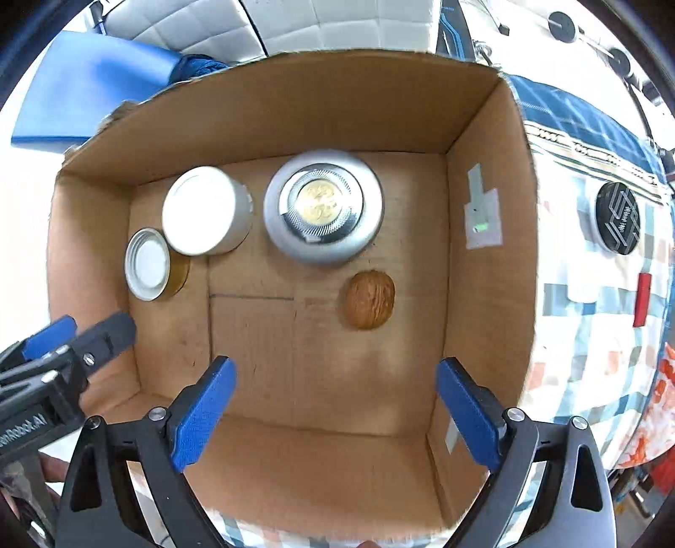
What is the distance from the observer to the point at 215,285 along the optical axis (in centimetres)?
20.1

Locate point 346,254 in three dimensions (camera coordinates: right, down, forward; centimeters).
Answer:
(0.7, -1.7, 13.4)

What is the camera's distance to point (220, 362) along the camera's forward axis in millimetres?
100

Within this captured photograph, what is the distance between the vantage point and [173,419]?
0.202 ft

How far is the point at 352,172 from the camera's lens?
0.418 ft

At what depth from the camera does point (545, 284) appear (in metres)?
0.077

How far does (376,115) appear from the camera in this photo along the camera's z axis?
0.408 ft

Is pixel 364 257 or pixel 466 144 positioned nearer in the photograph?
pixel 466 144

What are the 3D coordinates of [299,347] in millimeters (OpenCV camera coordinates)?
(-27, 47, 197)

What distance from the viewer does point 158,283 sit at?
0.593 feet

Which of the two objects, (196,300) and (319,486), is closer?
(319,486)

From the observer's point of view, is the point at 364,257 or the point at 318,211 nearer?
the point at 318,211

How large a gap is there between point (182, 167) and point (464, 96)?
0.707 ft

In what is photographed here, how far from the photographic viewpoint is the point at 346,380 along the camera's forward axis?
0.194m

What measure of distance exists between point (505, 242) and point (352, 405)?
0.536 ft

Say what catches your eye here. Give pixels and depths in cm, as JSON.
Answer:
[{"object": "box floor", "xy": [400, 365], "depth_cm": 18.7}]

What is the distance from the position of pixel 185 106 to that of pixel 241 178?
89 millimetres

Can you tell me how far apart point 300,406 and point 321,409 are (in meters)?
0.018
